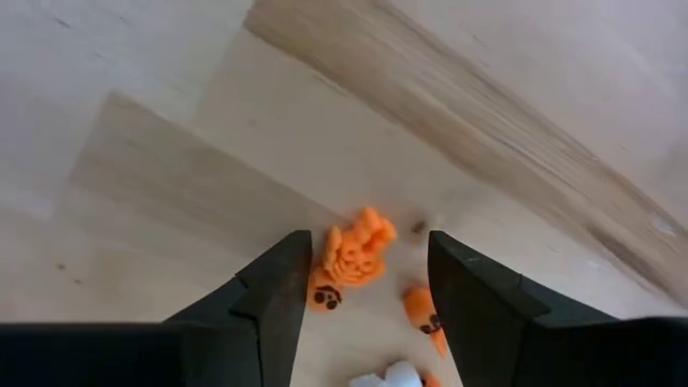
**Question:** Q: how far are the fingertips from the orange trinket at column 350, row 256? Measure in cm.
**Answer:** About 1 centimeter.

